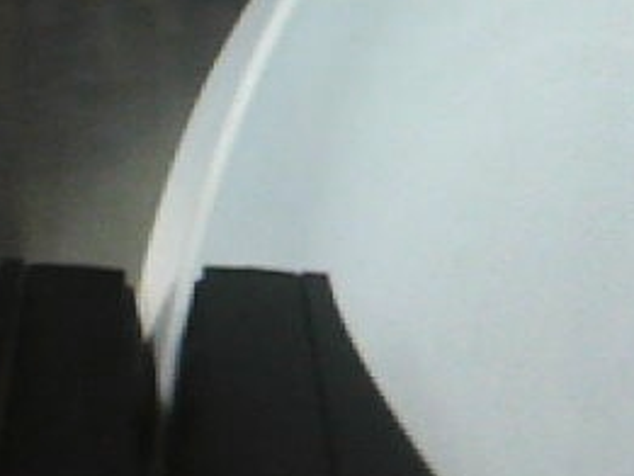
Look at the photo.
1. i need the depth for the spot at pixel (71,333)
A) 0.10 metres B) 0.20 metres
A
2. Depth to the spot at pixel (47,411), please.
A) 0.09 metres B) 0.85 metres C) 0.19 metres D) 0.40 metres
A
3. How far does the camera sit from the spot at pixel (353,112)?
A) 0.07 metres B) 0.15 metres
B
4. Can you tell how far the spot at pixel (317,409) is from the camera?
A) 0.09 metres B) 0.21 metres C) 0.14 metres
A
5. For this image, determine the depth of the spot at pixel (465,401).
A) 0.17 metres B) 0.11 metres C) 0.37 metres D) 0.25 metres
A
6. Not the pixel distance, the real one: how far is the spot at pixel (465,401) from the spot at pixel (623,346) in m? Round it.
0.03 metres
